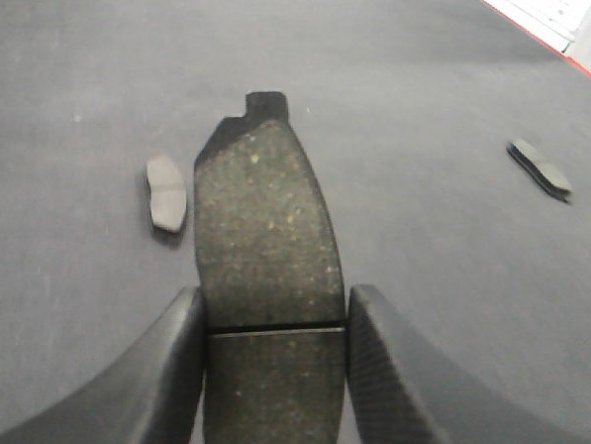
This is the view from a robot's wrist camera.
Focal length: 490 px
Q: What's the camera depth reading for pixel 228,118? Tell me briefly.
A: 5.1 inches from the camera.
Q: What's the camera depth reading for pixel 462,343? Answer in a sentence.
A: The depth is 16.7 inches.
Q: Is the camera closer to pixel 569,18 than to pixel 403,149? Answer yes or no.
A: no
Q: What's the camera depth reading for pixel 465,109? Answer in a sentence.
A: It's roughly 28.6 inches from the lens.
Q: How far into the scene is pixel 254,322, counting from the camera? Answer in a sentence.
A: I'd estimate 4.6 inches.
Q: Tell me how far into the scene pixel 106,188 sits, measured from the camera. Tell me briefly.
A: Looks like 18.0 inches.
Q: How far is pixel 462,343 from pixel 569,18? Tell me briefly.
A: Somewhere around 34.6 inches.
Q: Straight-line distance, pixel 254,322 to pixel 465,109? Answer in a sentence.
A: The distance is about 27.2 inches.
